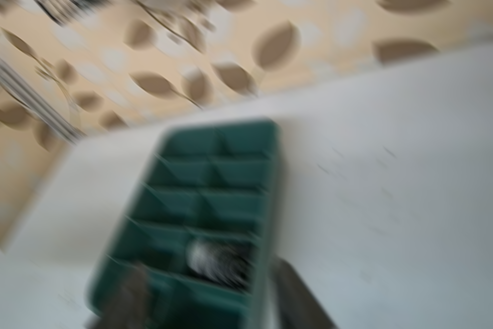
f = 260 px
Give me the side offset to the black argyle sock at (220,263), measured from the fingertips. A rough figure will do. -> right by 15 millimeters
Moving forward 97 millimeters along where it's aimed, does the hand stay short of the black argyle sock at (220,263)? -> yep
